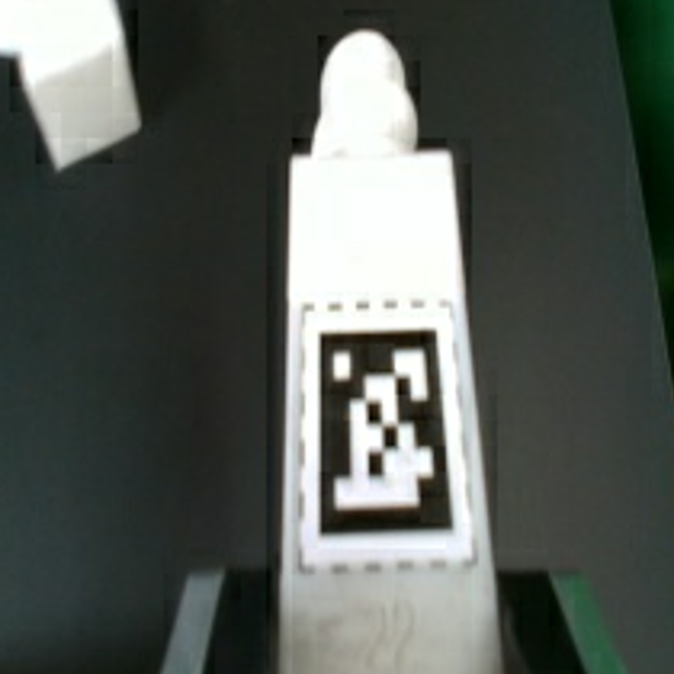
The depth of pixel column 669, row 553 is 20cm.
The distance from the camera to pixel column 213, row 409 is 18cm.
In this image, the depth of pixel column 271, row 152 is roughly 20cm.
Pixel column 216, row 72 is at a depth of 21cm.
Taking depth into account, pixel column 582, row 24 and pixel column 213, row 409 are 20cm apart.
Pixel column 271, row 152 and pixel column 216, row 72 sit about 3cm from each other.
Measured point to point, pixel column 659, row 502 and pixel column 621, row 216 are 7cm apart.
